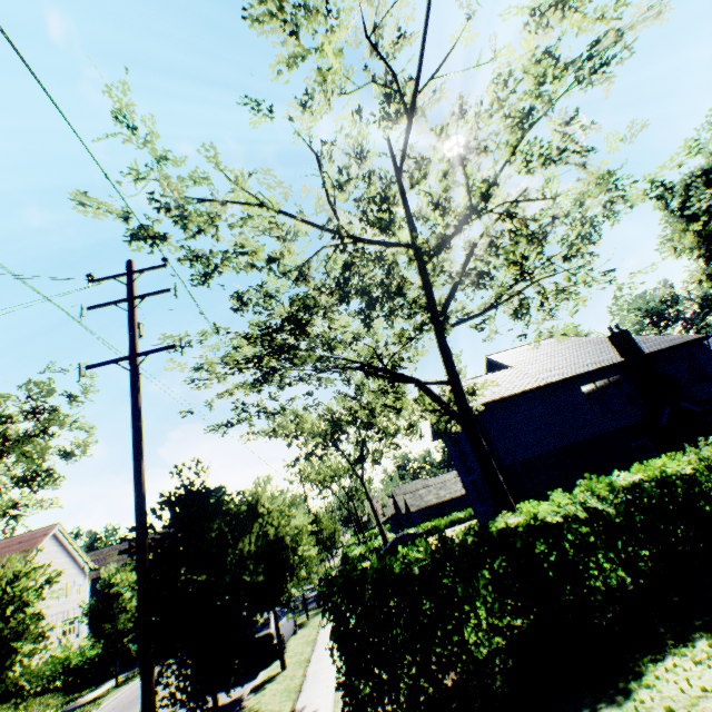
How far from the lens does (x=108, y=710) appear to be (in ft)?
53.9

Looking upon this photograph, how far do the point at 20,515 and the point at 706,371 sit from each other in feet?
127

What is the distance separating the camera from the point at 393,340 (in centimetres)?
1446

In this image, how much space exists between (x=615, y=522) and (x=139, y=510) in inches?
434

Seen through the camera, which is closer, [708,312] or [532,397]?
[532,397]

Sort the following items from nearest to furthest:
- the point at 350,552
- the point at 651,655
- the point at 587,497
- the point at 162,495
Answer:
the point at 651,655, the point at 587,497, the point at 162,495, the point at 350,552

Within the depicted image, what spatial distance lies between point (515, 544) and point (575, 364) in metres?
17.5

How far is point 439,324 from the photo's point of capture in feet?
34.0

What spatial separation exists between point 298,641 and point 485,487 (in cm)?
1182

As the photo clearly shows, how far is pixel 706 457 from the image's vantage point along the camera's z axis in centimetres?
962

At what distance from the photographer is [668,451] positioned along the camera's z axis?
19172 mm

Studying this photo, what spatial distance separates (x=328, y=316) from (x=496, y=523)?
293 inches

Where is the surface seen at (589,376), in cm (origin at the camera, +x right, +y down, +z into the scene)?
(1375, 121, 2100)

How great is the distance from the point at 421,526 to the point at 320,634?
29596 mm

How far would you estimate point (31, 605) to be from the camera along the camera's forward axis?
15281 mm

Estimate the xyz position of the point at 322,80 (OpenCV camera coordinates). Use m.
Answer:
(-0.67, -5.41, 7.00)

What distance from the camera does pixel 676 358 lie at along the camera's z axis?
2369cm

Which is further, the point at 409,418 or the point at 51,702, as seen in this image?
the point at 51,702

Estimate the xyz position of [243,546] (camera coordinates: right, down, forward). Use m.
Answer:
(-2.92, 4.93, 9.20)

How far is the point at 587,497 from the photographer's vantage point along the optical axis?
912cm

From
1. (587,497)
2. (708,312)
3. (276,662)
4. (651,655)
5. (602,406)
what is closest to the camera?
(651,655)

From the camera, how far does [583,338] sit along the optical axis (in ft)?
85.5

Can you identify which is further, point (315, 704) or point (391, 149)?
point (315, 704)
